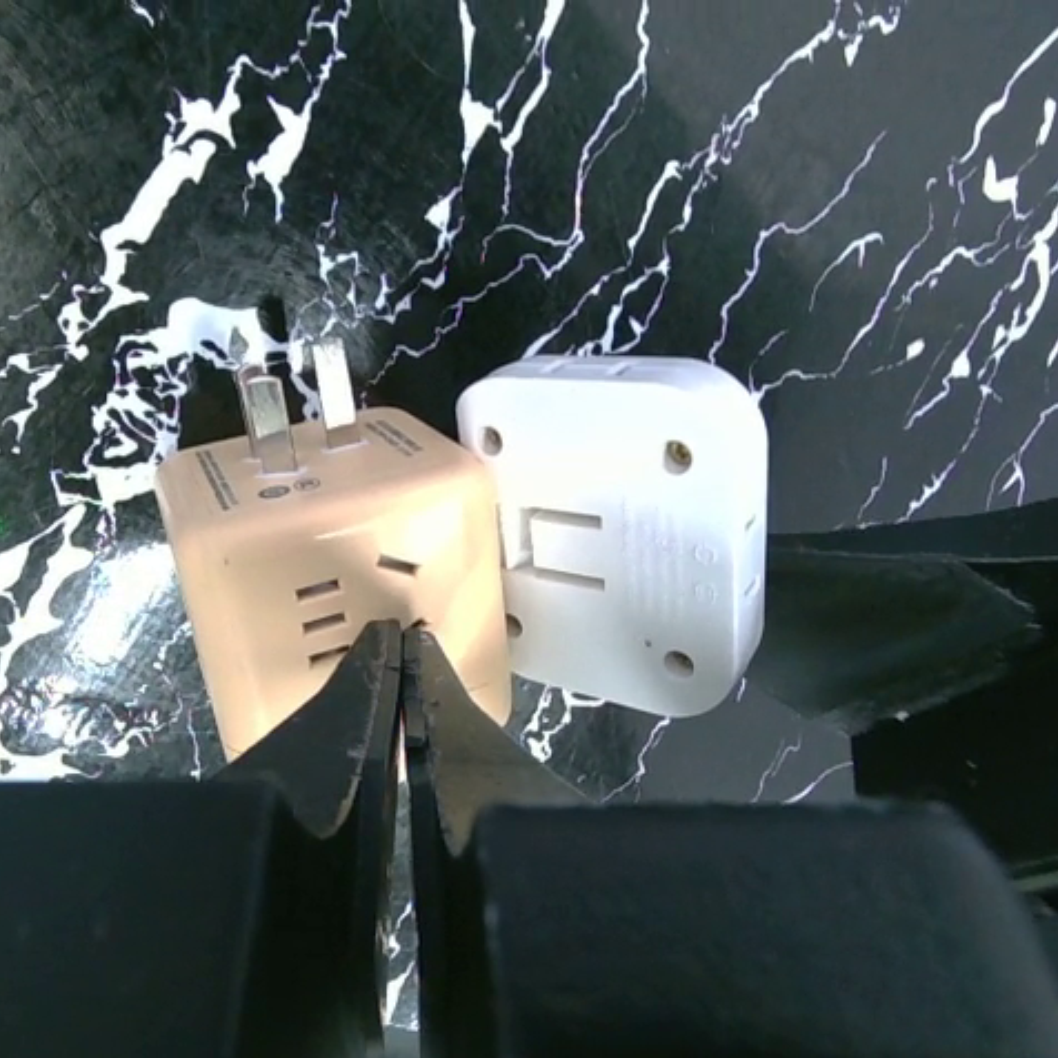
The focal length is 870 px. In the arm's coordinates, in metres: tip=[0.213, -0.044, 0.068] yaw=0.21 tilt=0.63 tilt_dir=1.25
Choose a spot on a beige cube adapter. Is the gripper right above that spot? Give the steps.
Beige cube adapter: at (332, 590)
Where the gripper would land: (401, 654)
Gap right in the picture ≈ -0.011 m
Gap up in the picture ≈ 0.012 m
Picture right, in the arm's axes = (cos(yaw), sin(yaw)) = (cos(0.21), sin(0.21)) = (0.978, 0.208)
Picture up, in the arm's axes = (-sin(yaw), cos(yaw)) = (-0.208, 0.978)
Move = gap right × picture right + gap up × picture up = -0.011 × (0.978, 0.208) + 0.012 × (-0.208, 0.978) = (-0.013, 0.009) m
New position = tip + move = (0.213, -0.044) + (-0.013, 0.009) = (0.200, -0.035) m
Length of the move = √((-0.013)² + 0.009²) = 0.016 m
Lined up (within 0.02 m)? 0.016 < 0.02, so yes
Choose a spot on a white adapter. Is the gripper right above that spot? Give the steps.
White adapter: at (621, 534)
Where the gripper would land: (401, 654)
Gap right in the picture ≈ 0.040 m
Gap up in the picture ≈ 0.019 m
Picture right, in the arm's axes = (cos(yaw), sin(yaw)) = (cos(0.21), sin(0.21)) = (0.978, 0.208)
Picture up, in the arm's axes = (-sin(yaw), cos(yaw)) = (-0.208, 0.978)
Move = gap right × picture right + gap up × picture up = 0.040 × (0.978, 0.208) + 0.019 × (-0.208, 0.978) = (0.035, 0.027) m
New position = tip + move = (0.213, -0.044) + (0.035, 0.027) = (0.248, -0.017) m
Length of the move = √(0.035² + 0.027²) = 0.044 m
Lined up (within 0.02 m)? 0.044 ≥ 0.02, so no
